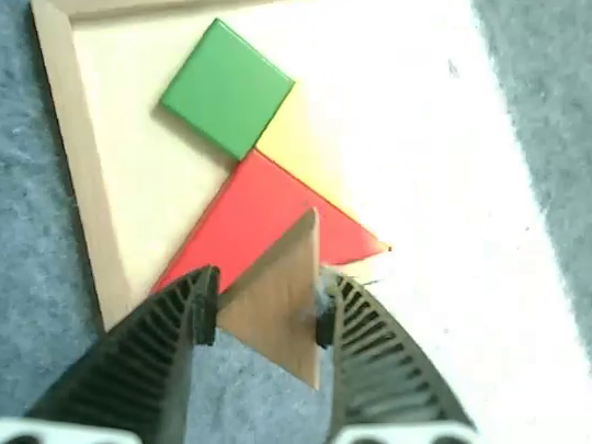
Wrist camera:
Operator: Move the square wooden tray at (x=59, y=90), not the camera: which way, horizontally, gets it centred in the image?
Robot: right
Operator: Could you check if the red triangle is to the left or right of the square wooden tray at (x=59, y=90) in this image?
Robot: right
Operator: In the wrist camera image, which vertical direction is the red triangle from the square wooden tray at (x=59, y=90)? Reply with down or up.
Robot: down
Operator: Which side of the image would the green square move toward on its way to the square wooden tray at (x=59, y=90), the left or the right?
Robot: left
